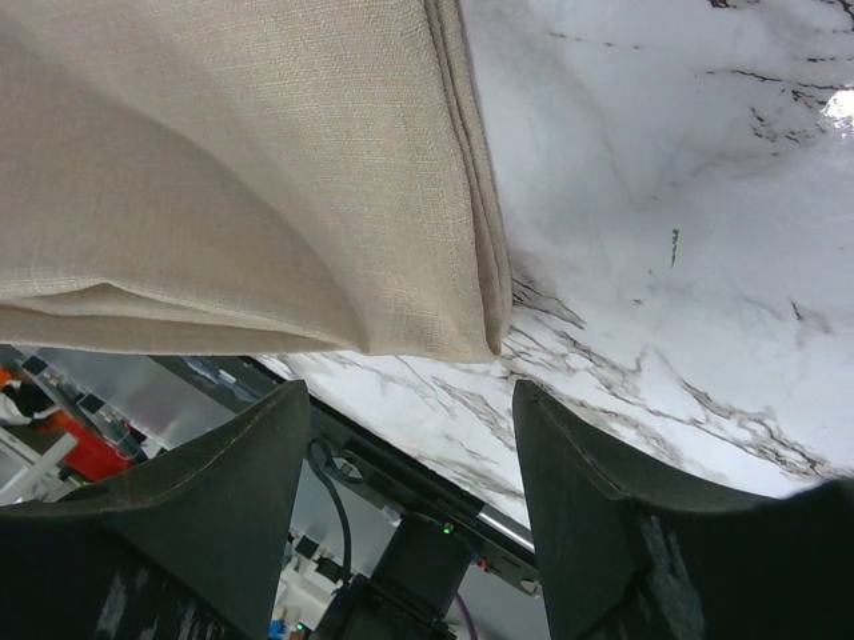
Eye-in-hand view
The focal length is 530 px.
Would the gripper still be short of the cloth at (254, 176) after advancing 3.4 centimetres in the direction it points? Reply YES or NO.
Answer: YES
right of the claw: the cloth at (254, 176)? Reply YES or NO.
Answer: NO
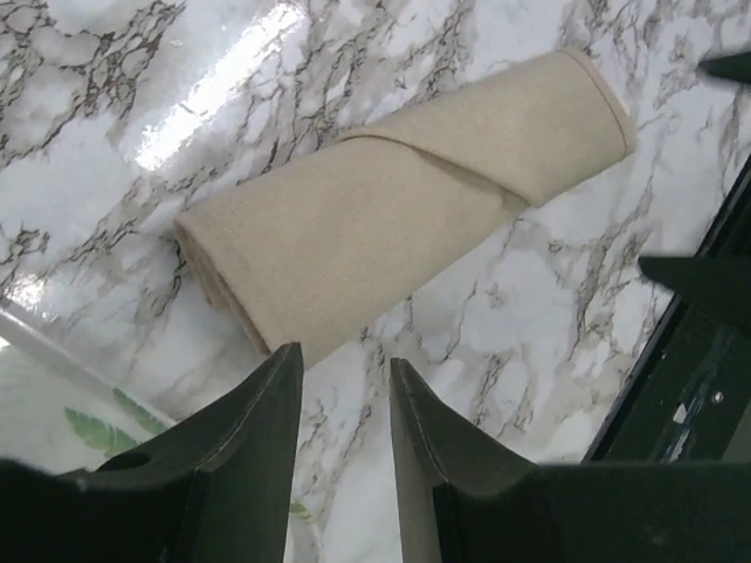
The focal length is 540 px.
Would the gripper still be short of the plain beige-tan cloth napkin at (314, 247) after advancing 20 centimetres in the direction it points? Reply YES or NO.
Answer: NO
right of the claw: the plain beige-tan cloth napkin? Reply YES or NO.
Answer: NO
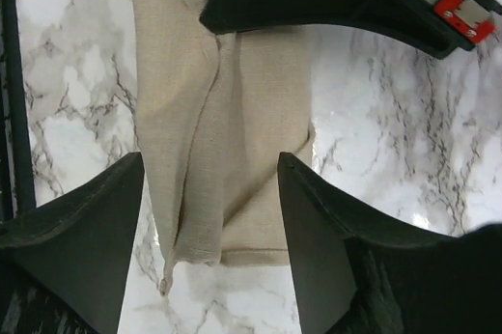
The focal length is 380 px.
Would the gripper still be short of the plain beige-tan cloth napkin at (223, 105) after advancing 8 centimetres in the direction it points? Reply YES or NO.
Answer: NO
